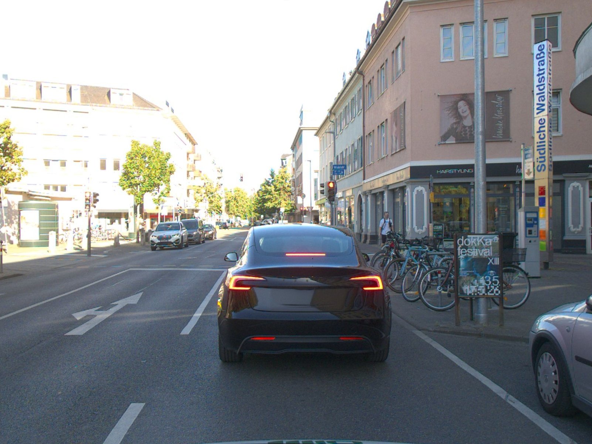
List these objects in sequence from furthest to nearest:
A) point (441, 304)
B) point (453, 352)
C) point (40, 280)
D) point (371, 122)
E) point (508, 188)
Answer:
point (371, 122), point (508, 188), point (40, 280), point (441, 304), point (453, 352)

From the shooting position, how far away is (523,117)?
85.7 feet

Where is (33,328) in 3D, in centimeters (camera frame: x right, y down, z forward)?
(-382, 147, 863)

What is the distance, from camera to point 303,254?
19.1 ft

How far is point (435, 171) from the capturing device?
2715 centimetres

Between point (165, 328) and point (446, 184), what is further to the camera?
point (446, 184)

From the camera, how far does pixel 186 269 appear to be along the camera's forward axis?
18751 mm

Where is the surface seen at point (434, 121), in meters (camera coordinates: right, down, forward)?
(6.31, -4.36, 27.22)

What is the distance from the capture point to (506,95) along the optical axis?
26.3 meters

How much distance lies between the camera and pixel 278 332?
565 cm

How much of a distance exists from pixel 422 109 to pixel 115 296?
1903cm

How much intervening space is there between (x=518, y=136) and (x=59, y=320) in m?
22.1

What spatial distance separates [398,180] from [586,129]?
8.59 meters

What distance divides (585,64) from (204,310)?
7771 millimetres

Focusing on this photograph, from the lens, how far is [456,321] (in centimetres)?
880

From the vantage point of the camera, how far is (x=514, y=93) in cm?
2619

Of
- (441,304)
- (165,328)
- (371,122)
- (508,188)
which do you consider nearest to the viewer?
(165,328)

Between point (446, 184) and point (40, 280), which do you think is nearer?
point (40, 280)

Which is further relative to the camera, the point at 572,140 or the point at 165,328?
the point at 572,140

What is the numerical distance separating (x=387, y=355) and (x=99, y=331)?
13.5ft

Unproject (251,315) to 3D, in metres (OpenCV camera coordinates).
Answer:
(-0.42, 0.83, 5.62)

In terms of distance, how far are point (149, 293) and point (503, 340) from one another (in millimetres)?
7507

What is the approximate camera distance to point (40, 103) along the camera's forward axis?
77.7 meters
